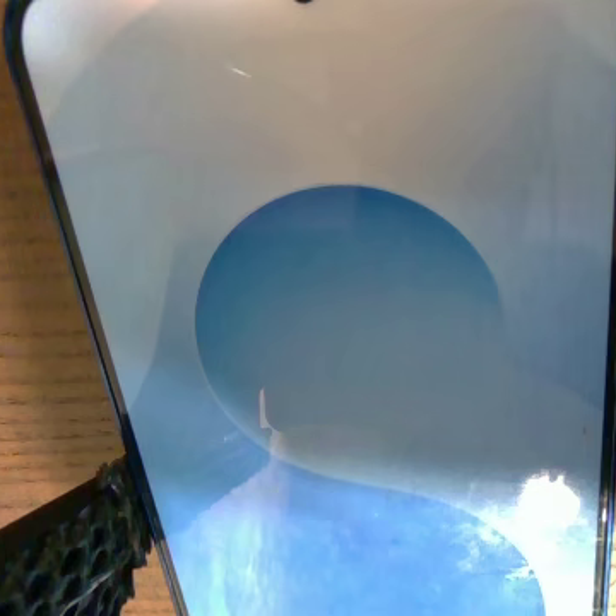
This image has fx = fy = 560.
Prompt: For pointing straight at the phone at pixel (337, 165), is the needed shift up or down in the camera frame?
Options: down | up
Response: up

